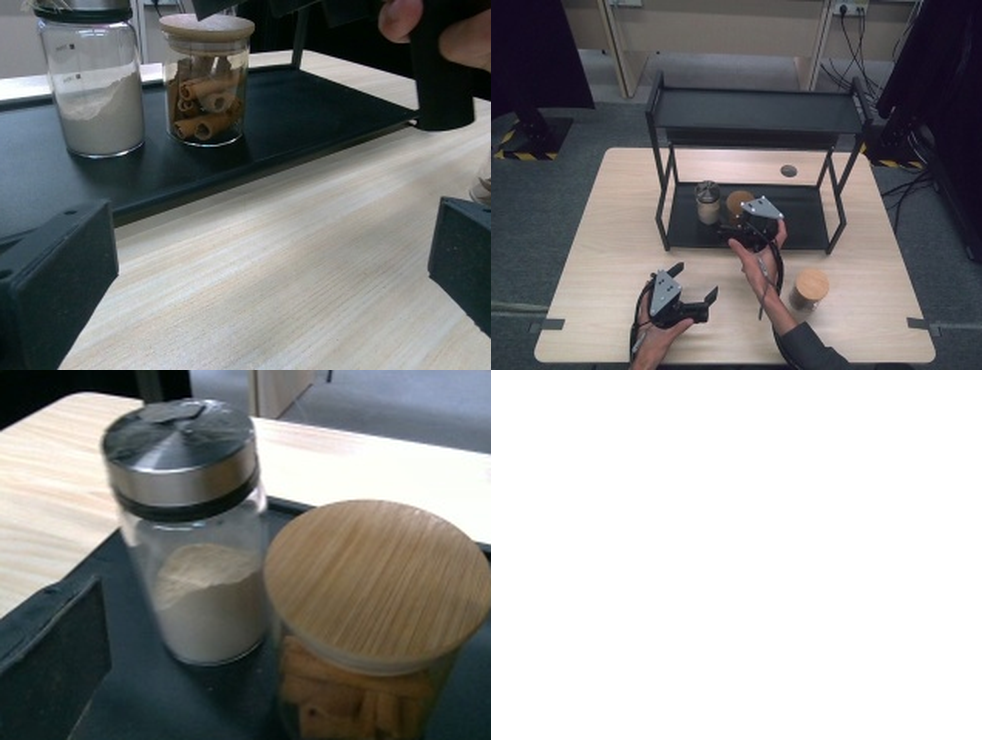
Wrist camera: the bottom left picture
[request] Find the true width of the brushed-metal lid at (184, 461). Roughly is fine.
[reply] 53 millimetres
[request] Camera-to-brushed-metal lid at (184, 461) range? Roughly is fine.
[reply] 147 millimetres
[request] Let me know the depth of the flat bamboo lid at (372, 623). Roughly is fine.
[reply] 136 millimetres
